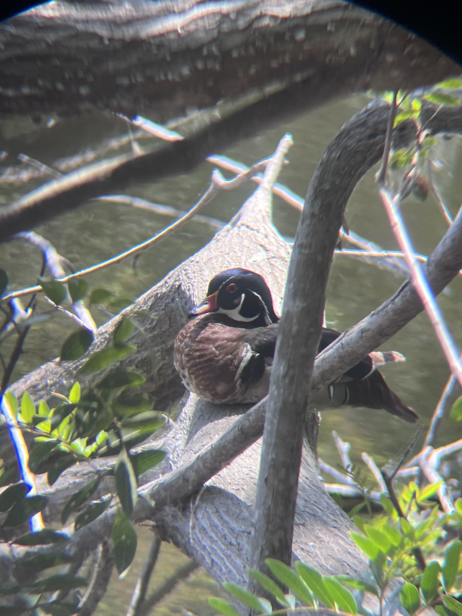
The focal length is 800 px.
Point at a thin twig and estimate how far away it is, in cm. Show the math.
Pixel: (401, 514)
Edges: (382, 468), (424, 570)
Span in the image = sqrt((424 - 382)**2 + (570 - 468)**2) = 110 px
True span ~ 13.7 cm
Distance = focal length * true span / span in the image = 800 * 13.7 / 110 = 99.6 cm
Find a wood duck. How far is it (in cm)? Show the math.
Pixel: (249, 351)
Edges: (185, 325), (418, 416)
Span in the image = sqrt((418 - 185)**2 + (416 - 325)**2) = 250 px
True span ~ 36.7 cm
Distance = focal length * true span / span in the image = 800 * 36.7 / 250 = 117.4 cm
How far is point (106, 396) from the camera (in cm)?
73.1
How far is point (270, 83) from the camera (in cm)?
61.2
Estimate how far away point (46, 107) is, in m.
0.602
